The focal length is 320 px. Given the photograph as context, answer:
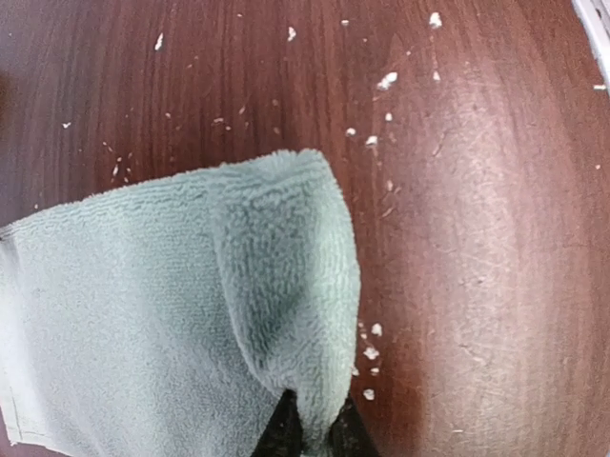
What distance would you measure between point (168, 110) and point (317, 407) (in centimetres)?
11.7

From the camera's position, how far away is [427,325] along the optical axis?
93mm

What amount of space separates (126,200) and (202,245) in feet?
0.124

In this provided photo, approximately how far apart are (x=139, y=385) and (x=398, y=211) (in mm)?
116

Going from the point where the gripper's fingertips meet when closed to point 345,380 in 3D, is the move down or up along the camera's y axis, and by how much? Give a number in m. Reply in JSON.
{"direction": "up", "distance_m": 0.018}

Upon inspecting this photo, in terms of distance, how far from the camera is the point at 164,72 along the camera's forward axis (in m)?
0.114

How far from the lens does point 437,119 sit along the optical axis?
0.092 m

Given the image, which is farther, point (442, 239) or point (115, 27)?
point (115, 27)

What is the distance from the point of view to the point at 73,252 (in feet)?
0.359

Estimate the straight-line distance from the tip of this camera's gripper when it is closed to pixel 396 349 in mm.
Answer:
31

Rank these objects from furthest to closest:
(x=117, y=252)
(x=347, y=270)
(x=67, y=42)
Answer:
1. (x=67, y=42)
2. (x=117, y=252)
3. (x=347, y=270)

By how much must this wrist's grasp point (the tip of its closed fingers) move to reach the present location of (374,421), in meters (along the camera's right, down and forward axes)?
(0.020, 0.009, 0.003)

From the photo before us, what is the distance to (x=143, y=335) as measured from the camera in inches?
4.07

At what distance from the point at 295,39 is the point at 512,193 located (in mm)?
92

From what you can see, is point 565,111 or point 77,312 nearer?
point 565,111

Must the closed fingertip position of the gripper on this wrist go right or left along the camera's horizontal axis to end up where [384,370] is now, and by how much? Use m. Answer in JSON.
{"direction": "right", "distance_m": 0.022}

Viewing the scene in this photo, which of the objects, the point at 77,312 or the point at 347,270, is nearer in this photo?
the point at 347,270

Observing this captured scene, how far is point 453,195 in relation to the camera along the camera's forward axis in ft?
0.300

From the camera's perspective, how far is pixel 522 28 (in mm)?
85

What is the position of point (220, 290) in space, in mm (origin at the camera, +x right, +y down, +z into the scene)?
(-28, 16, 94)

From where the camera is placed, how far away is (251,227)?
0.087 meters

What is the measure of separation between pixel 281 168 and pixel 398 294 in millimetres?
51

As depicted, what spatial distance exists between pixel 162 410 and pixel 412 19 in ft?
0.570

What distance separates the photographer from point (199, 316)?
9.7cm

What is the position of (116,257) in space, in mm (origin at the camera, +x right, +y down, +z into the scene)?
(-73, 7, 104)

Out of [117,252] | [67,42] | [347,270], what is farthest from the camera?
[67,42]

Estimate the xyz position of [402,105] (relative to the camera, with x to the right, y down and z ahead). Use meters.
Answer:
(0.029, -0.043, 0.095)
